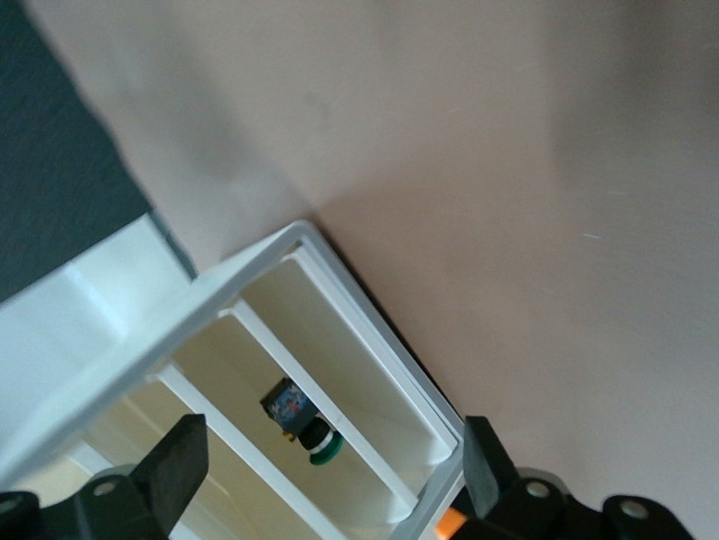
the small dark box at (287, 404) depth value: 14.9in
